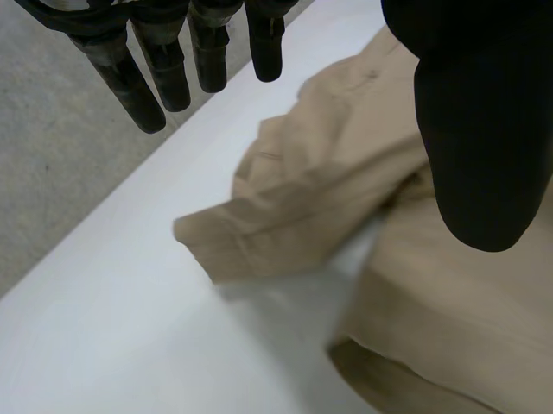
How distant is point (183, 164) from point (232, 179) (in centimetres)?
14.1

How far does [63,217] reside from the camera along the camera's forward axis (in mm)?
580

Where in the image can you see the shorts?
[302, 216]

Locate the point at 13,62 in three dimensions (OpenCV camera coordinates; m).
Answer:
(-0.383, -0.215, 0.488)

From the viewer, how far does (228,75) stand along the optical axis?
0.684 metres

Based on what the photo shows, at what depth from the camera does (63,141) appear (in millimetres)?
550

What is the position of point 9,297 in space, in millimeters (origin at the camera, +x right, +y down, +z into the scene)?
(-427, 140, 537)

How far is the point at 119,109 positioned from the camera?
1.926 ft

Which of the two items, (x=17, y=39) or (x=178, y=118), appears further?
(x=178, y=118)

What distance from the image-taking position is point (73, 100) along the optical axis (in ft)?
1.783

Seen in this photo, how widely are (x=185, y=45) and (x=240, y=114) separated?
0.193 metres

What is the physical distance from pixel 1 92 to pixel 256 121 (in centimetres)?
37.2

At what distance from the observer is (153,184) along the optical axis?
0.551 m

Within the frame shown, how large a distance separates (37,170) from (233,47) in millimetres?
421

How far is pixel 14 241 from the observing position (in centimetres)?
54.6

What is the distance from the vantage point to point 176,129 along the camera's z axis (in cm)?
65.4
